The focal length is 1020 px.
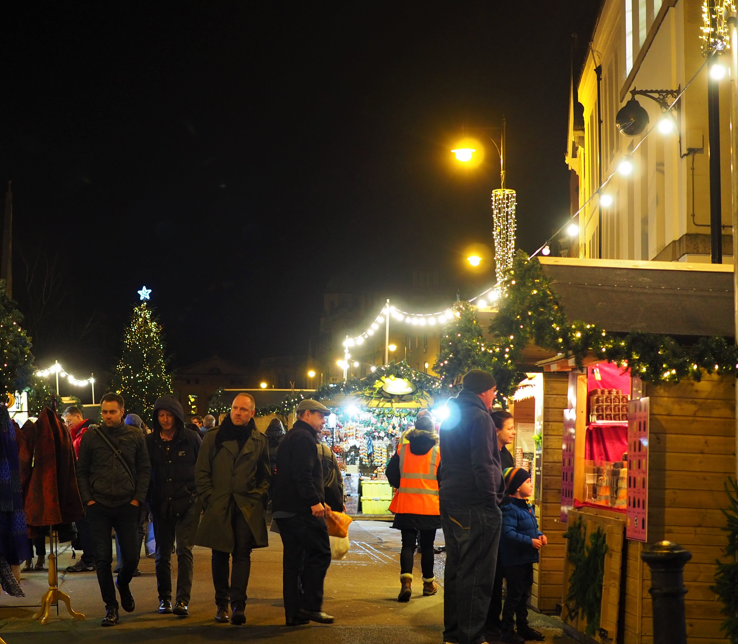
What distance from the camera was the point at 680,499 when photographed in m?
7.67

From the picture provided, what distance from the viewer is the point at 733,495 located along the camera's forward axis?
7.69 metres

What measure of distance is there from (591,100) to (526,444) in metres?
19.8

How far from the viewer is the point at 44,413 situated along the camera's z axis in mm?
9389

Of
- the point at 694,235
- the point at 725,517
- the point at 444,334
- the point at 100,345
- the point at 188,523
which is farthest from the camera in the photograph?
the point at 100,345

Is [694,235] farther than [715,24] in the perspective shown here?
Yes

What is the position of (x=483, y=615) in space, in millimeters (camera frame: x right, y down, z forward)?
(896, 2290, 7961)

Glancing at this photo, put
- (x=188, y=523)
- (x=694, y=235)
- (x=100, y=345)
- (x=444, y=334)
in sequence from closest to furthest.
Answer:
(x=188, y=523) < (x=444, y=334) < (x=694, y=235) < (x=100, y=345)

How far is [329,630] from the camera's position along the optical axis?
29.1 feet

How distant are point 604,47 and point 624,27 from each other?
3.89 meters

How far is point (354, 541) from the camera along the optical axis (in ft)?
54.4

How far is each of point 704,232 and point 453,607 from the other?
33.3ft

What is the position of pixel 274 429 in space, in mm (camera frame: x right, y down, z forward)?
(-1810, 2060, 19456)

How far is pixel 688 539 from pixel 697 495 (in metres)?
0.34

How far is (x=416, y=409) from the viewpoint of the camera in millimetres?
19336

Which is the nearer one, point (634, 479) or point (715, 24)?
point (634, 479)

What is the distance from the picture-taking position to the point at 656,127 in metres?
14.5

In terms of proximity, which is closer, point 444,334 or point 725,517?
point 725,517

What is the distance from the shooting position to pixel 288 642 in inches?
328

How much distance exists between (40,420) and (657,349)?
18.0 ft

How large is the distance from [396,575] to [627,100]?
45.1 feet

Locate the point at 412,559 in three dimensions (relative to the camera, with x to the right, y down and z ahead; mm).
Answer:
(460, 2534, 10843)

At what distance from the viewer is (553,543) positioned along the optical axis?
10.3 metres
